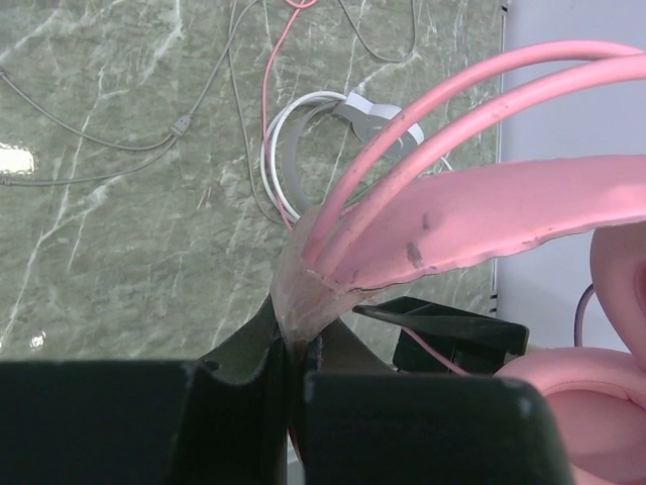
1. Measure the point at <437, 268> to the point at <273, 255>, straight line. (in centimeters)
Estimated: 43.2 cm.
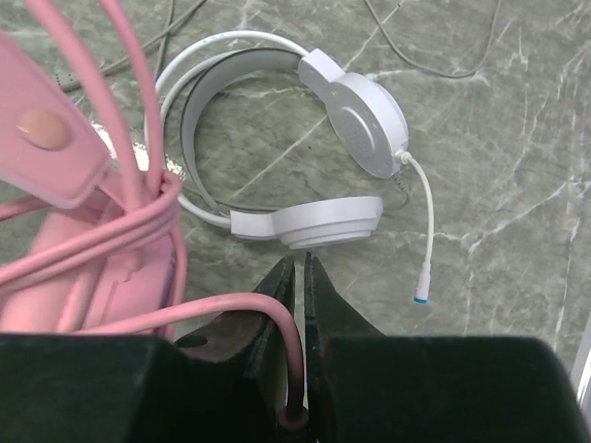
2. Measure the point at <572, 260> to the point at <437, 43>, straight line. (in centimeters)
Estimated: 30.5 cm.
